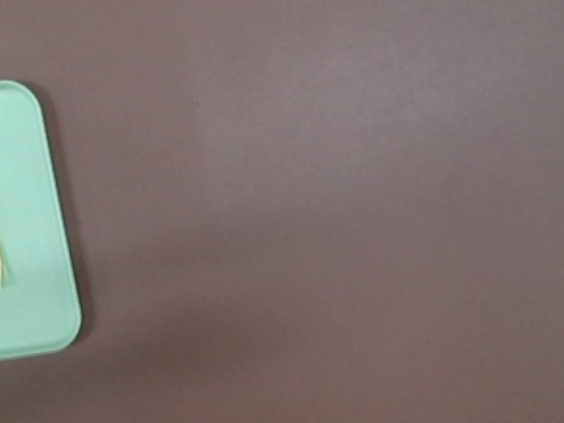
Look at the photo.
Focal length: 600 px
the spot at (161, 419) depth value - 59.2 centimetres
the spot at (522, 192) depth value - 57.0 centimetres
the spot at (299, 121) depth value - 56.5 centimetres
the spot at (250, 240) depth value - 57.5 centimetres
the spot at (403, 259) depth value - 57.6 centimetres
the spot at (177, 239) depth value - 57.6 centimetres
